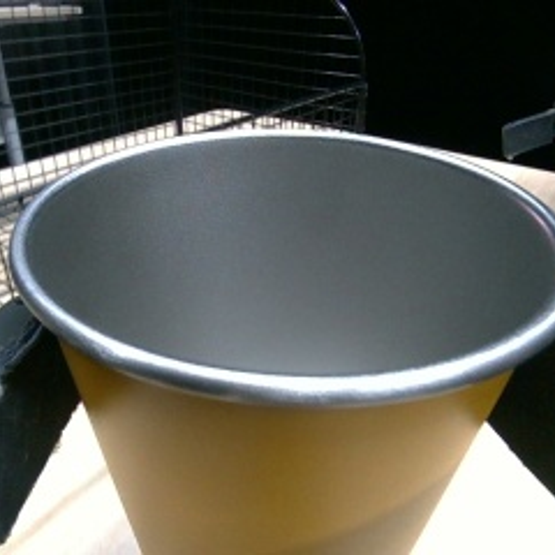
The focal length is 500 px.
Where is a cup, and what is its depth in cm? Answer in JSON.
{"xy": [299, 287], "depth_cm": 11.4}
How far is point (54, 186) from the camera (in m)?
0.075
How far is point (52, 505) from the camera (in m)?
0.186
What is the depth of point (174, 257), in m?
0.101
